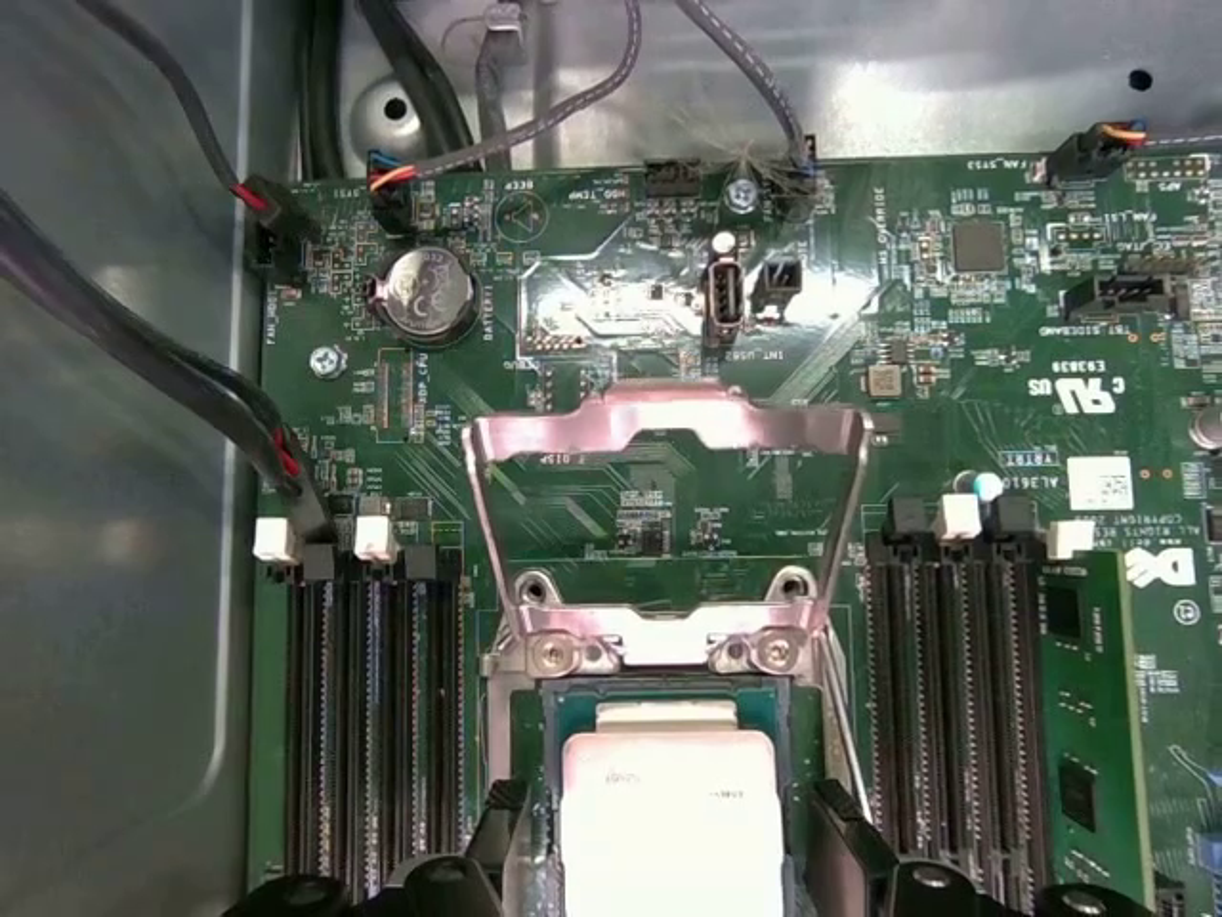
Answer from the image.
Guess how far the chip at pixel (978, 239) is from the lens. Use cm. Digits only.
17

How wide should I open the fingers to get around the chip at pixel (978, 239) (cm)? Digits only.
1

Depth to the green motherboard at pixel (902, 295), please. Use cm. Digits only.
17

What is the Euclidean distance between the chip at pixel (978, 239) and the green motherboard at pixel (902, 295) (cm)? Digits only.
2

